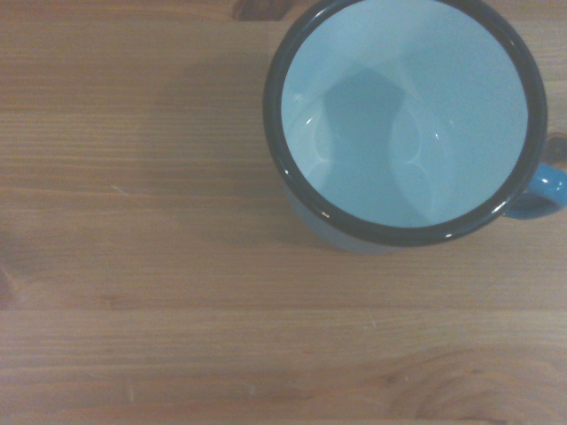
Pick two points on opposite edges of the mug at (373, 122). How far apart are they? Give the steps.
Actual size ≈ 9.2 cm
Edge pixels: (270, 149), (542, 80)
Apparent size = √((542 - 270)² + (149 - 80)²) = 281 px
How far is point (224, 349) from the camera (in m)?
0.236
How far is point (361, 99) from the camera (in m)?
0.242
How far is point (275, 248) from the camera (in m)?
0.243
